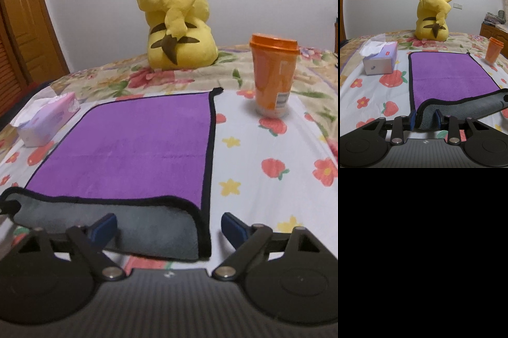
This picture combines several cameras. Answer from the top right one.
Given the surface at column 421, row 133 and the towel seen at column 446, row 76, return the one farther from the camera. My answer is the towel seen at column 446, row 76.
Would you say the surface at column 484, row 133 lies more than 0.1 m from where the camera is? No
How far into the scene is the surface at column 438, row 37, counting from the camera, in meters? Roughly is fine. The camera is 0.59 m from the surface at column 438, row 37.
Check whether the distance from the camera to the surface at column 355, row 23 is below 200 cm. Yes
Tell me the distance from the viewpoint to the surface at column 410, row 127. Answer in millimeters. I'd estimate 92 mm.
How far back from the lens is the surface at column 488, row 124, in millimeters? The camera is 167 mm from the surface at column 488, row 124.
